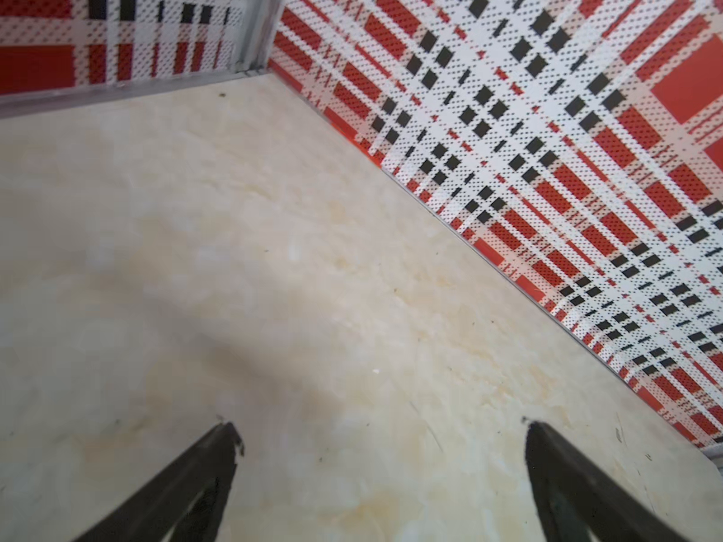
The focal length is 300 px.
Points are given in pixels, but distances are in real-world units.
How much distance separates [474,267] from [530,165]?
0.601 feet

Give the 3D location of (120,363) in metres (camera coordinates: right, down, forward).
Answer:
(-0.137, 0.049, 0.184)

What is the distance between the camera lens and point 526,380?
391 millimetres

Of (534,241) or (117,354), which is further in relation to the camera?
(534,241)

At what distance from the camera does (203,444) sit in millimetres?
83

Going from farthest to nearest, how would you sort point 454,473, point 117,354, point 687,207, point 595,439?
point 687,207 > point 595,439 > point 454,473 > point 117,354

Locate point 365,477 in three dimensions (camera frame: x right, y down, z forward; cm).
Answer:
(0.4, 13.7, 21.8)

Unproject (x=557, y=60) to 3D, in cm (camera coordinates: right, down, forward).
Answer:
(27.1, -27.1, 40.0)

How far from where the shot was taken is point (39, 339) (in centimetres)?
17.2

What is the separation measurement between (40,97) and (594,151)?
26.45 inches

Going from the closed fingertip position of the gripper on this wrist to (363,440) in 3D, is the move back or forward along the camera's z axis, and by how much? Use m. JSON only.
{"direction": "forward", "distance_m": 0.138}

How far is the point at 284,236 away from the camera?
30.6 centimetres

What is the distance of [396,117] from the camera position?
1.685ft

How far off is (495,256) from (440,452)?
0.429 m

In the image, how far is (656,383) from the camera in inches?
23.90

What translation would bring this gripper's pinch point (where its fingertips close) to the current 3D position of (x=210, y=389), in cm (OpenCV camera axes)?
(-10.0, 2.0, 10.5)

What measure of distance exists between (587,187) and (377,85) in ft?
1.235

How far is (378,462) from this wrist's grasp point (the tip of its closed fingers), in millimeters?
158

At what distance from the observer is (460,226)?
58.6cm

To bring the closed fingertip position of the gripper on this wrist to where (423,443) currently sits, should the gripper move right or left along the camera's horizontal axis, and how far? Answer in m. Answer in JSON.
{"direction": "right", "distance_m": 0.048}

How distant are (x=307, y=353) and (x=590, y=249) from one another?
1.784 ft

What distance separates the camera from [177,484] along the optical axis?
7.2 cm

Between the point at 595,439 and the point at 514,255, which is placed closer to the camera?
the point at 595,439

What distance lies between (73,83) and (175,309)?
0.282m

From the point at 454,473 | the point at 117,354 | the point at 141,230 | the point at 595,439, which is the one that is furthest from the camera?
the point at 595,439

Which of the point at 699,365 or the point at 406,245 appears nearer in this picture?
the point at 406,245

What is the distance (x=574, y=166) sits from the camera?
462 millimetres
